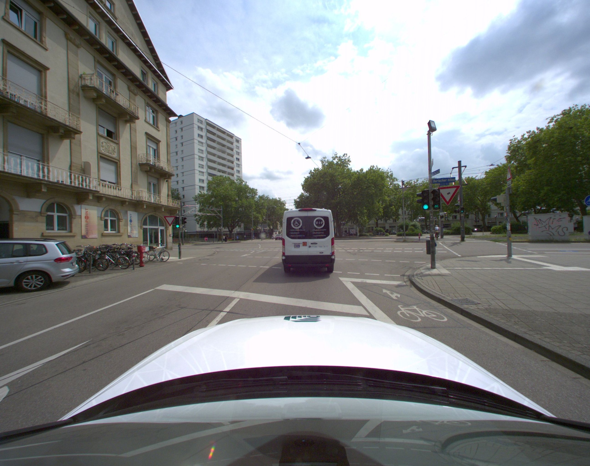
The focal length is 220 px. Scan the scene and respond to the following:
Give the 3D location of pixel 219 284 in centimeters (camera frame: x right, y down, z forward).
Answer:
(-259, 167, 715)

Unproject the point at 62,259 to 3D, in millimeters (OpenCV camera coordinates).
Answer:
(-8019, 934, 7472)

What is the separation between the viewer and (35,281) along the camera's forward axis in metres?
6.95

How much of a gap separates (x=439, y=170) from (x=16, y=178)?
1925 centimetres

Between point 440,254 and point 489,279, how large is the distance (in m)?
7.68

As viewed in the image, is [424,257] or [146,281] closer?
[146,281]

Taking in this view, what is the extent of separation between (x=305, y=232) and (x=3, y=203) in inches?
614

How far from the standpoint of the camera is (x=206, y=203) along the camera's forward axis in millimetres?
70111

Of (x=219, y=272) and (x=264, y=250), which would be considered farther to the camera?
(x=264, y=250)

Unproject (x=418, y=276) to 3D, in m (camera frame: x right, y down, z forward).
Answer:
(3.83, 1.43, 7.08)

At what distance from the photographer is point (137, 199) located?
1925 cm

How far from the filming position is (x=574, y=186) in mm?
34319

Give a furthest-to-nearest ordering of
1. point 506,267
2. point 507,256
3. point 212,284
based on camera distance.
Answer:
point 507,256 > point 506,267 > point 212,284

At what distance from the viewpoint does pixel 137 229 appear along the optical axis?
19654 mm

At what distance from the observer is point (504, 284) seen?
5449 mm

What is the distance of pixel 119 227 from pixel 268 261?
1387cm

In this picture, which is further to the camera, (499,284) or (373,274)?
(373,274)

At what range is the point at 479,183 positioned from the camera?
61.5 meters

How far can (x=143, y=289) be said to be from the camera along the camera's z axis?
22.6ft

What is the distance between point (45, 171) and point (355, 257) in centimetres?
1761

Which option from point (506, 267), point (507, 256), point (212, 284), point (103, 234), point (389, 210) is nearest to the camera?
point (212, 284)

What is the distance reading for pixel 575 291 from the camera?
4.58 m

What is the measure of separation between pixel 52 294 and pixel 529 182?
59538 mm
